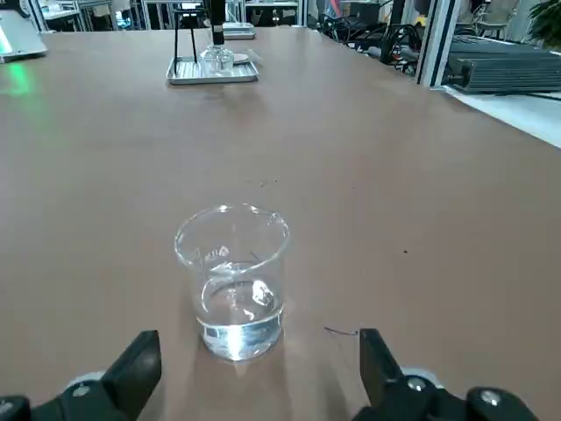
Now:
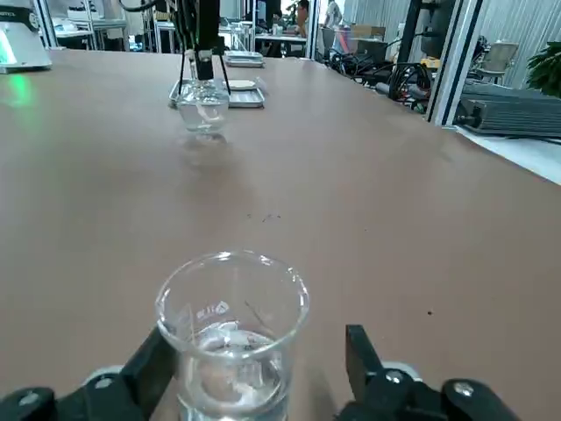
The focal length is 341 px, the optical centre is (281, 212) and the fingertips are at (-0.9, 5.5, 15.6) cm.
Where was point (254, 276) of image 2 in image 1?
[248, 226]
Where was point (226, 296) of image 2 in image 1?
[227, 242]
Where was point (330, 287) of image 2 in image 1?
[320, 238]
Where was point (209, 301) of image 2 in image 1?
[213, 245]
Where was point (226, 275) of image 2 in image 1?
[226, 226]
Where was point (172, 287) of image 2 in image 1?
[185, 232]
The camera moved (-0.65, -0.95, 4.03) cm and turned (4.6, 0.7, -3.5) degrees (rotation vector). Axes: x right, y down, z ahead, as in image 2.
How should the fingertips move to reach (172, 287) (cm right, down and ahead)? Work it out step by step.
In image 1: (185, 232)
Lens distortion: small
With the camera's turn undone = (185, 232) rotated by (-4.6, -0.7, 3.5) degrees = (178, 254)
Disparity in y = 254 - 287 = -33 px
Pixels from centre = 254 - 212 = 42 px
Depth = (focal length * move down - pixels from centre * move ahead) / disparity = (341 * (-0.95) - 42 * 4.03) / (-33) = (-323.95 - 169.26) / (-33) = -493.21 / (-33) = 14.9 cm
Right of the camera = (x - centre x) * depth / focal length = (172 - 281) * 14.9 / 341 = -4.8 cm
Down from the camera = (y - centre y) * depth / focal length = (287 - 212) * 14.9 / 341 = 3.3 cm
Offset = (right, down, depth) - fingertips = (-4.8, 3.3, 14.9) - (-0.9, 5.5, 15.6) = (-3.9, -2.2, -0.7) cm
Between the fingers? no
